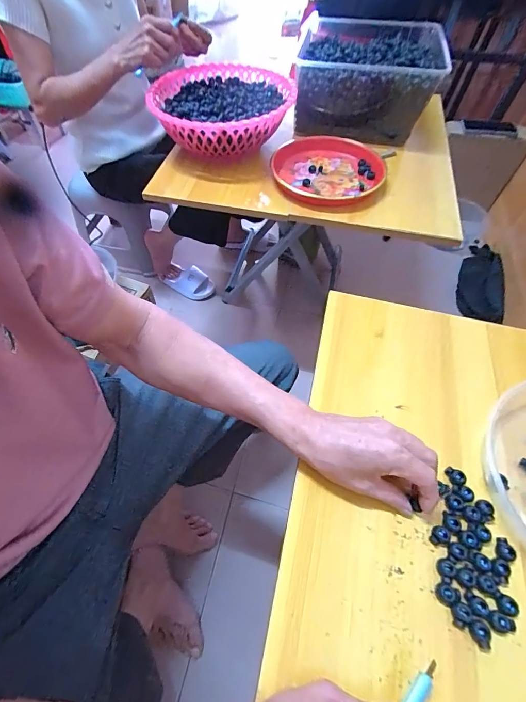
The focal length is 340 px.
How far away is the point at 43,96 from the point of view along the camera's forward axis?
0.63 m

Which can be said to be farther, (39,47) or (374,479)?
(39,47)

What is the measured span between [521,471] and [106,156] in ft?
3.33

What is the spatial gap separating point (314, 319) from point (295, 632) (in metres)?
0.97

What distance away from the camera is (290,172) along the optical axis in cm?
68.0

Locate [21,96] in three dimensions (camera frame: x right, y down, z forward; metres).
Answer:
(-1.242, -1.306, 1.511)

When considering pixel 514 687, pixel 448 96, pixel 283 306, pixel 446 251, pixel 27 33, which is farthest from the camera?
pixel 448 96

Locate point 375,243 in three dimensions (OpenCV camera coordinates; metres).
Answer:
(0.483, -0.490, 1.562)

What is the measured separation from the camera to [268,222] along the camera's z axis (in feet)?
3.89

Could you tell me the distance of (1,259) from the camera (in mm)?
206

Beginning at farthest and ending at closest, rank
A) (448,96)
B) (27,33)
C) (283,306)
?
(448,96), (283,306), (27,33)

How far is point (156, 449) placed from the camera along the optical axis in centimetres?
51.9

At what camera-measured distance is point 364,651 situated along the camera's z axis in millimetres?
309

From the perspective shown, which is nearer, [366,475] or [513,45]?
[366,475]

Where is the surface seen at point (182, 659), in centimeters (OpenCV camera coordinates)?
(-16.2, 58.6, 65.1)

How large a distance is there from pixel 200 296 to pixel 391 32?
2.687 feet

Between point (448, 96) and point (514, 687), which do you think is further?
point (448, 96)

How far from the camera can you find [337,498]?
0.37 m

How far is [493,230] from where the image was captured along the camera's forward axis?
140.0cm

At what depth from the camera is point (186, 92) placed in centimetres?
70.5

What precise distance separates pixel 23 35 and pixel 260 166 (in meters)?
0.51

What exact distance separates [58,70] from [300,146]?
0.53 meters

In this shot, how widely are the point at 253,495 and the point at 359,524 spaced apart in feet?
1.71
